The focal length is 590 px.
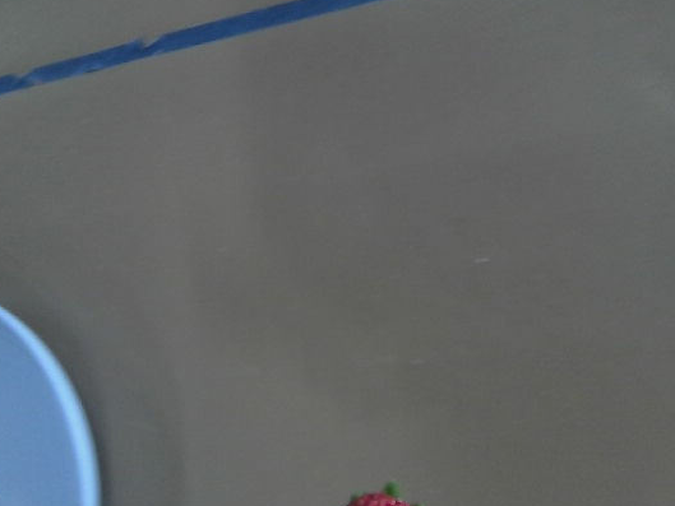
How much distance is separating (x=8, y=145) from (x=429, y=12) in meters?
0.232

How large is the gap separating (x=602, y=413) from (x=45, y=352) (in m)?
0.243

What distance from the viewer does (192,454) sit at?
27.5 cm

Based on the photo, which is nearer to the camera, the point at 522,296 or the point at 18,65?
the point at 522,296

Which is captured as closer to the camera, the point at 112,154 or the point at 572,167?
the point at 572,167

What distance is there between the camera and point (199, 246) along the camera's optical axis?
279 mm

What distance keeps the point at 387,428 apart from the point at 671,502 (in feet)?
0.351

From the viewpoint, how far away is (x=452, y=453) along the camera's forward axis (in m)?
0.242

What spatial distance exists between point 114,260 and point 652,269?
0.240 metres

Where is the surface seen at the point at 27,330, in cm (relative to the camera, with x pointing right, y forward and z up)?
(-14.7, 27.9, -3.7)

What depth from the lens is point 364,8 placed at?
0.856 feet

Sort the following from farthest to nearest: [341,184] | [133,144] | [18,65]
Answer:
1. [18,65]
2. [133,144]
3. [341,184]

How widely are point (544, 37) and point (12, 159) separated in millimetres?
273

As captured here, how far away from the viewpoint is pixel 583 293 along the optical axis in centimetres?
23.0

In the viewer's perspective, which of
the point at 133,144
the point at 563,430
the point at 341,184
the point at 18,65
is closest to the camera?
the point at 563,430

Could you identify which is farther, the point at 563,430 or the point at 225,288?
the point at 225,288

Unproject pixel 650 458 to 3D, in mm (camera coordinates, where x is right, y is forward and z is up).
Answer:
(115, 221, -76)

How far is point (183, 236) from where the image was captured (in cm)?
28.2

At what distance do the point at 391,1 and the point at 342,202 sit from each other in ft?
0.299

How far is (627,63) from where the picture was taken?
0.749ft

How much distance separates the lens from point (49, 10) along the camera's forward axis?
31.2cm

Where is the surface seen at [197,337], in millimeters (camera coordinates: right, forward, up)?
(-66, 277, -39)

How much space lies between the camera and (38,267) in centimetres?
30.5
